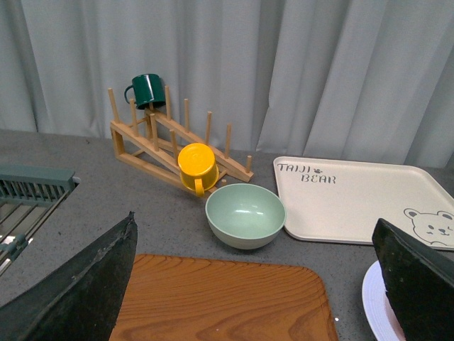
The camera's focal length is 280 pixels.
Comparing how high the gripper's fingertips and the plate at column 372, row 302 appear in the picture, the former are higher.
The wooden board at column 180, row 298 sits 13in from the gripper's fingertips.
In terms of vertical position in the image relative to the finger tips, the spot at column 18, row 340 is further down.
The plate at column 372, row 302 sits 14in from the gripper's fingertips.
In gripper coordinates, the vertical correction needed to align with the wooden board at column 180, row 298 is 11in down.
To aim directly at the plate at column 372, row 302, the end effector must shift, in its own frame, down.
